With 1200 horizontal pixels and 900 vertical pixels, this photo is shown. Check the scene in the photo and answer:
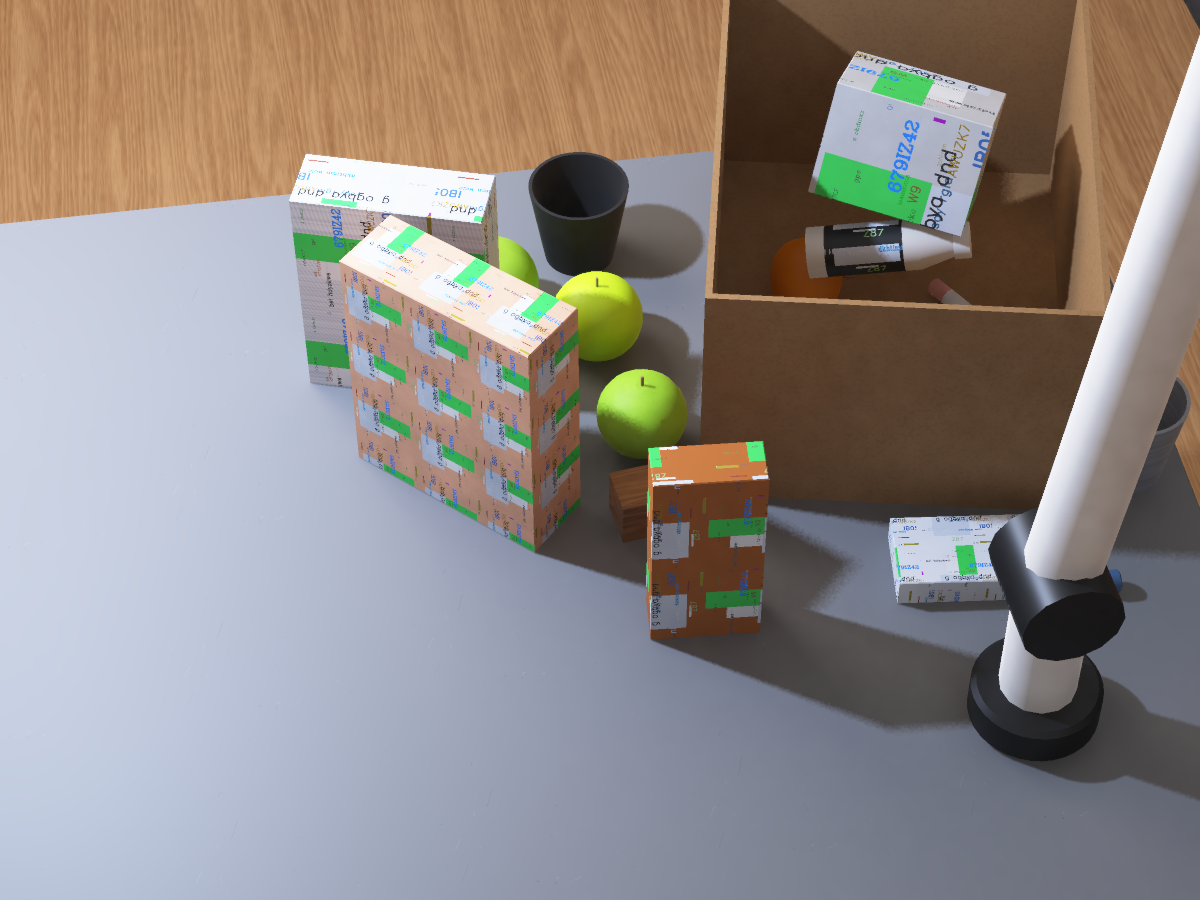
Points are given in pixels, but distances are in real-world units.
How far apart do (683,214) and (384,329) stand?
0.42 meters

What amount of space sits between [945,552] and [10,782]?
0.73 meters

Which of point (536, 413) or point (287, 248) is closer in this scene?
point (536, 413)

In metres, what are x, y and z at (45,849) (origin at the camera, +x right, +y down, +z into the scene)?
(-0.398, 0.287, 2.002)

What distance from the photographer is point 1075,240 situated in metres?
2.26

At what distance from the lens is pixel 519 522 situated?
2172 millimetres

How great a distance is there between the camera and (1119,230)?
3363mm

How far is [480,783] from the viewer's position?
2.04 meters

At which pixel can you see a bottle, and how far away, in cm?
[880, 248], 226.1 cm

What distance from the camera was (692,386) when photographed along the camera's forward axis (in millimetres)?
2307

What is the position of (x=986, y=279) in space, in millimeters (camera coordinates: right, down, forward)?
(331, -146, 2387)

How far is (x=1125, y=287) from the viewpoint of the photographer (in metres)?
1.75

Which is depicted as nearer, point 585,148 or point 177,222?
point 177,222

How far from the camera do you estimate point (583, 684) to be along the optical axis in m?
2.10

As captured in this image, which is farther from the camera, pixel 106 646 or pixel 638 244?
pixel 638 244

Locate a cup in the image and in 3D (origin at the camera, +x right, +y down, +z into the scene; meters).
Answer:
(578,210), at (-0.019, -0.208, 2.419)

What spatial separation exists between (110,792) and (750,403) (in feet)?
1.85

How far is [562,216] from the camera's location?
2.33 metres

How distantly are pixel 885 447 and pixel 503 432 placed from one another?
0.30 meters
